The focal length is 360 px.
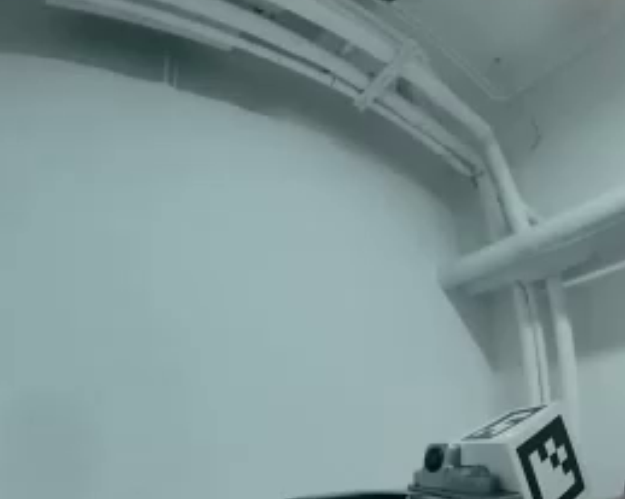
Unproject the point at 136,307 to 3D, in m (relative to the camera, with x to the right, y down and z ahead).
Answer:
(-0.536, 0.167, 1.038)

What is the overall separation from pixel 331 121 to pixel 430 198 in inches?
31.24

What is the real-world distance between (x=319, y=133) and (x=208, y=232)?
0.994 metres

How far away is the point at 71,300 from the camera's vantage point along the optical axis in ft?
3.004

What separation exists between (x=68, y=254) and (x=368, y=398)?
1.279m

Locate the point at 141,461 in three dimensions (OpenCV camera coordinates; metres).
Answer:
(-0.453, 0.604, 0.838)

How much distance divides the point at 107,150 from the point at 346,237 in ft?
3.609

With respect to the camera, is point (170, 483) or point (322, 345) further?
point (322, 345)

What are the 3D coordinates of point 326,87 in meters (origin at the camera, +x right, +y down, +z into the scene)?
(0.127, -0.984, 2.357)

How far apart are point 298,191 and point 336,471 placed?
1184 millimetres

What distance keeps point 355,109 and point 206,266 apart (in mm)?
1625

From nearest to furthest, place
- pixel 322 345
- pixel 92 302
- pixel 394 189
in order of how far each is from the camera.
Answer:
1. pixel 92 302
2. pixel 322 345
3. pixel 394 189

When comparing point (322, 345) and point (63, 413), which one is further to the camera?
point (322, 345)

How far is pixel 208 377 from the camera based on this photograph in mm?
1091

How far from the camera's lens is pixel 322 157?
1.965 m

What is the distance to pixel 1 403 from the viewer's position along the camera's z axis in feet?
2.164

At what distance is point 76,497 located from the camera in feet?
2.214

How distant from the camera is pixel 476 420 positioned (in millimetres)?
1970

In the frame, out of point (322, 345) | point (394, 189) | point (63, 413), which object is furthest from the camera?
point (394, 189)

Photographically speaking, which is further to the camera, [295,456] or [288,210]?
[288,210]

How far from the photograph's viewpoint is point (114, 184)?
1.187 metres

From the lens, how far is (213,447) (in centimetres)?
99.9

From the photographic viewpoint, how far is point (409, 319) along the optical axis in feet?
6.108
